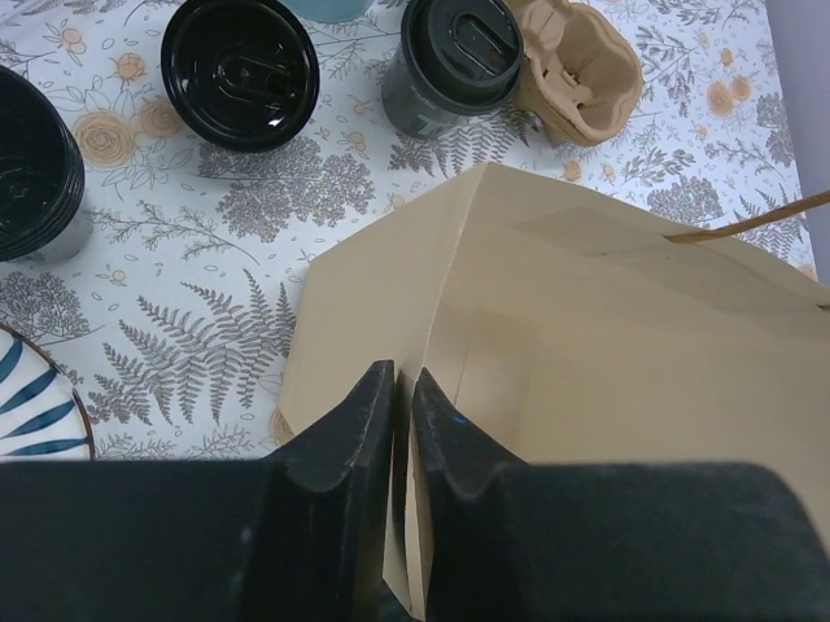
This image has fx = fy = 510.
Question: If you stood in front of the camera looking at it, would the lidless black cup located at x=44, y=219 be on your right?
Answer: Yes

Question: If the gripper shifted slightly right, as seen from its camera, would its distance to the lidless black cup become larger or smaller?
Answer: Larger

